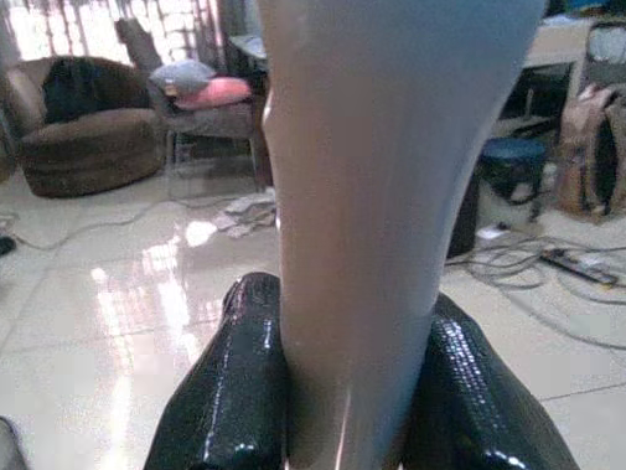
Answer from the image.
Question: distance from the point at (x=288, y=335) to the point at (x=308, y=356) in cm?
Answer: 0.4 cm.

Question: What distance is the point at (x=324, y=346) from the camera at in cm?
Answer: 6.2 cm.

Question: Please report the distance between the lens and the point at (x=396, y=362). I need it in cm.
Answer: 6.3 cm.

Question: What's the depth to the point at (x=322, y=394) in cm?
Answer: 6.6 cm.

